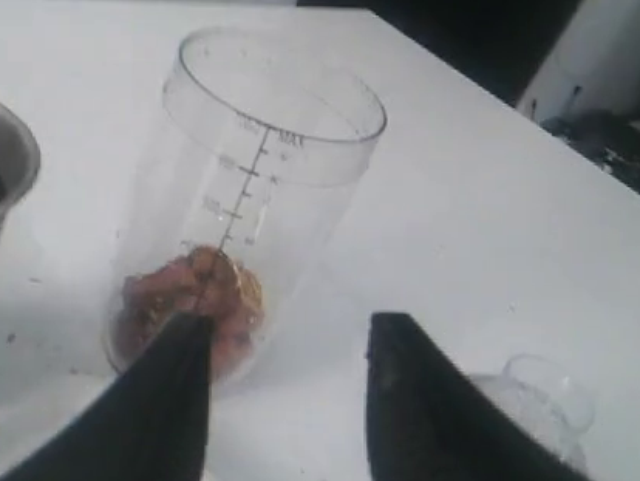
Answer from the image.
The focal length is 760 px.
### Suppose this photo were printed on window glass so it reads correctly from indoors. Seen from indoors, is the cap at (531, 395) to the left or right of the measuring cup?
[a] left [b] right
b

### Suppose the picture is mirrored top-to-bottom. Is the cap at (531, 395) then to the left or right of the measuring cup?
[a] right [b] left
a

